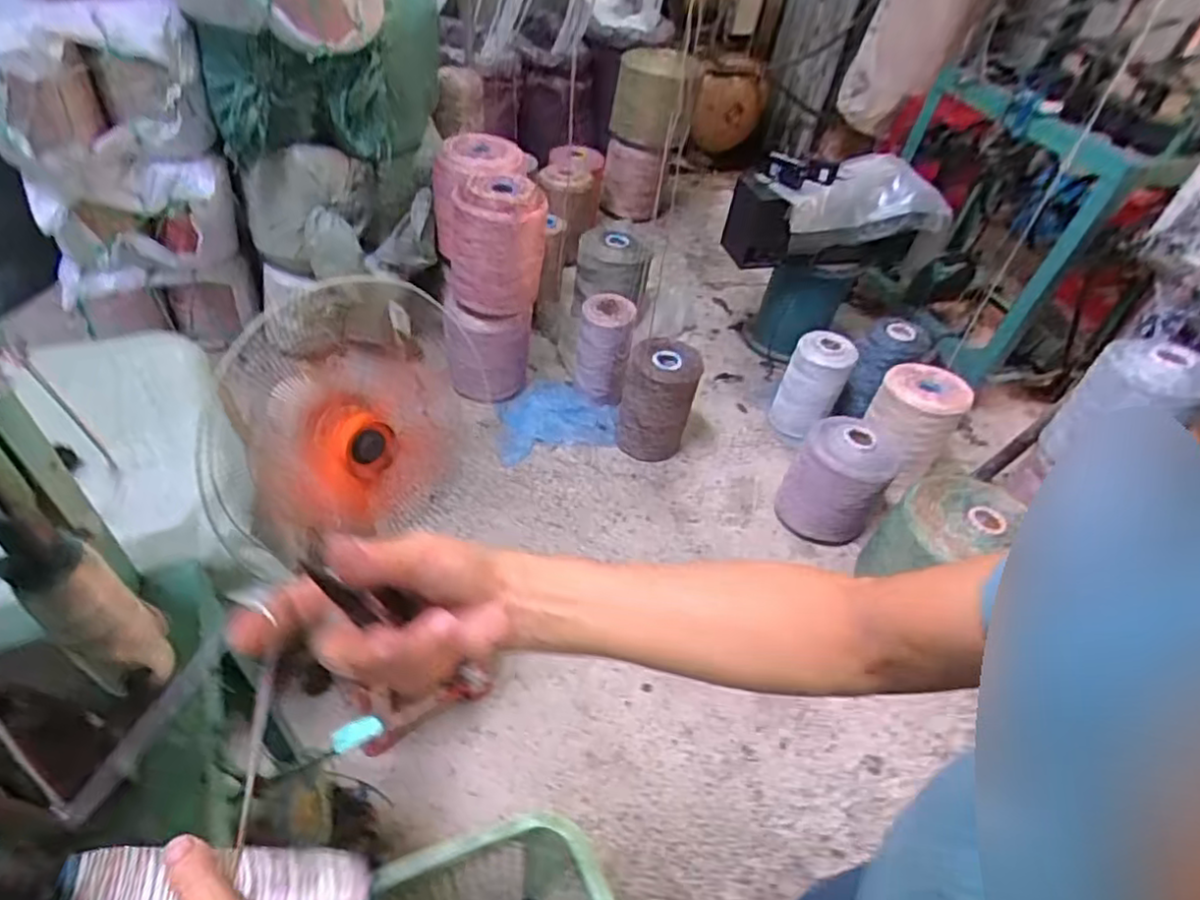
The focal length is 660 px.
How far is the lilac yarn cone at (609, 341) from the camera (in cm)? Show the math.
Opposite edges: (616, 293), (592, 399)
Actual span: about 30.2 cm
Apparent span = sqrt((616 - 592)^2 + (399 - 293)^2) = 109 px
Depth = focal length * actual span / apparent span = 660 * 30.2 / 109 = 182.9 cm
